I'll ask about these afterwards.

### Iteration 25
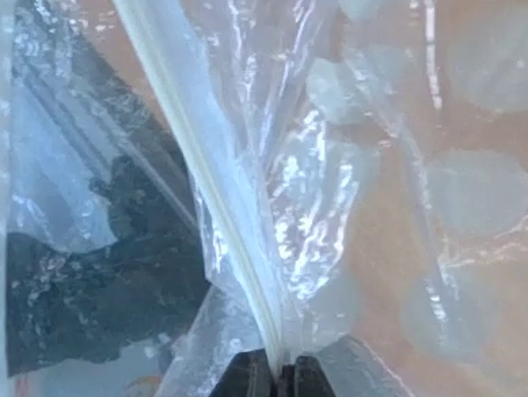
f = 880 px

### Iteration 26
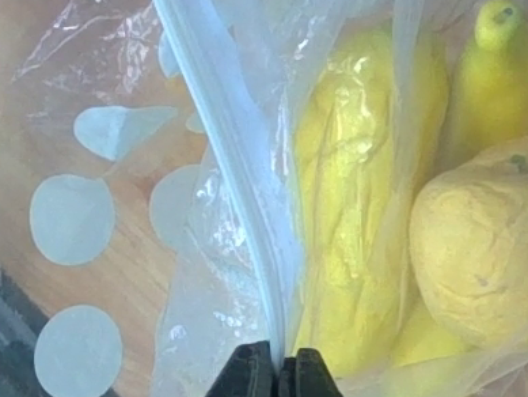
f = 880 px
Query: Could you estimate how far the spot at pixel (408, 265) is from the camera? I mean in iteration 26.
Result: 16.9 cm

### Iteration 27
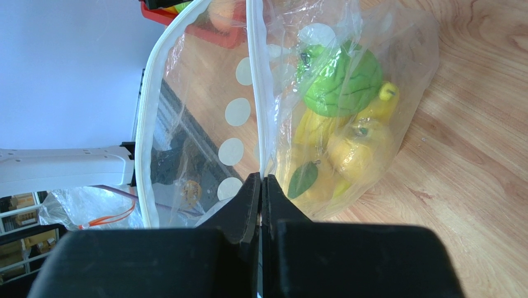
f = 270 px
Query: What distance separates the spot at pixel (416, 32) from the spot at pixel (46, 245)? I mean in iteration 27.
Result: 498.6 cm
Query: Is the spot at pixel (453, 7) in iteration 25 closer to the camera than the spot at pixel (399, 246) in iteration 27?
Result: No

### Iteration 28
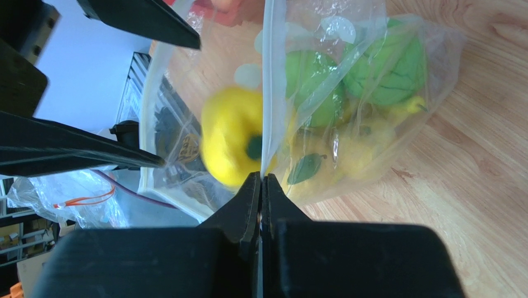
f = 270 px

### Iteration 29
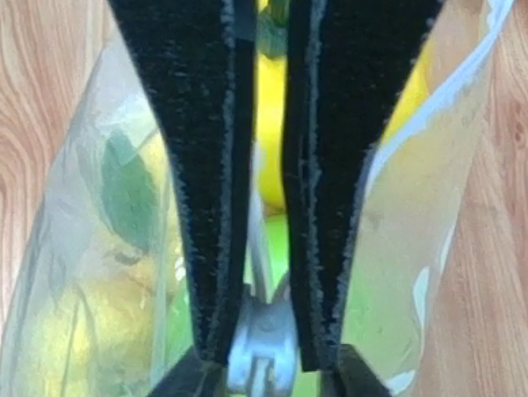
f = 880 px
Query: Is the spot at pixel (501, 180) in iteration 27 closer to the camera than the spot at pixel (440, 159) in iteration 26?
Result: No
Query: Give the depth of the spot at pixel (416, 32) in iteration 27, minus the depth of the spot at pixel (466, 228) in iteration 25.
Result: -6.1 cm
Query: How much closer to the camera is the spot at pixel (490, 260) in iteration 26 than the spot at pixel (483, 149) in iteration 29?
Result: 27.2 cm
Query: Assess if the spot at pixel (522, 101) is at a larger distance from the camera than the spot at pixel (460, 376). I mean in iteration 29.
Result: Yes
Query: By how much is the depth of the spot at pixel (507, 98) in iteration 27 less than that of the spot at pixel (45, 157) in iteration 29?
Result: 19.6 cm
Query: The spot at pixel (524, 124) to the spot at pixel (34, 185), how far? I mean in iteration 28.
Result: 101.4 cm
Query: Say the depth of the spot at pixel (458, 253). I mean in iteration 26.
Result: 16.2 cm
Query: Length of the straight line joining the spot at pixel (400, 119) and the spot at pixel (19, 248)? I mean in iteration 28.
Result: 504.4 cm
